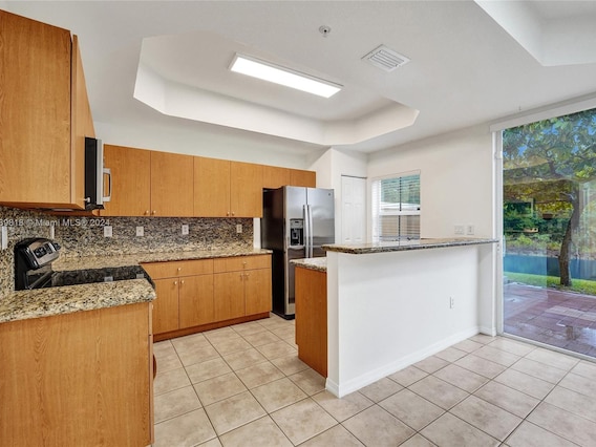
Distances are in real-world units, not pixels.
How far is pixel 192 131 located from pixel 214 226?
4.20ft

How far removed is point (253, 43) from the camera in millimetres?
1992

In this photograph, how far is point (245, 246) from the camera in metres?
4.36

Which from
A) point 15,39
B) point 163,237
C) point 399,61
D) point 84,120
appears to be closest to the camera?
point 15,39

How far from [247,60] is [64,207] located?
6.16 feet

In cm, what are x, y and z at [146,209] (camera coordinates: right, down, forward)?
(-174, -16, 345)

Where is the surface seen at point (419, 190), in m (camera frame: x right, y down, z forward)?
(1.72, -0.47, 4.04)

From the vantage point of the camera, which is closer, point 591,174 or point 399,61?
point 399,61

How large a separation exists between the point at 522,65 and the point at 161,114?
3350mm

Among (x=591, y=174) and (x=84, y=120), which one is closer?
(x=84, y=120)

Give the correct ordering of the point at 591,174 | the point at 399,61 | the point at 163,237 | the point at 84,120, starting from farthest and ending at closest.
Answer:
the point at 163,237
the point at 591,174
the point at 399,61
the point at 84,120

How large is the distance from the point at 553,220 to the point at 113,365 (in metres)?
3.88

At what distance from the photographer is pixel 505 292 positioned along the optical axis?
3.26m

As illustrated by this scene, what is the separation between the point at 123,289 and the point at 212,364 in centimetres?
145

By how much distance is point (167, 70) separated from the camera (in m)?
2.94

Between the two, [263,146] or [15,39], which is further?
[263,146]

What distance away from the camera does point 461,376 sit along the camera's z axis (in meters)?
2.38

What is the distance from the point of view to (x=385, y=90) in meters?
2.63

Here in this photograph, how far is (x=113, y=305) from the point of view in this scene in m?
1.47

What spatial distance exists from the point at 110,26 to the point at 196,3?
0.63 m

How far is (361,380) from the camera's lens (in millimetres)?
2269

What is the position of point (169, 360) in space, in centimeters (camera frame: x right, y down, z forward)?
(-121, 130, 282)

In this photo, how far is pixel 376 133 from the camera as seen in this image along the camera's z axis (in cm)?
393
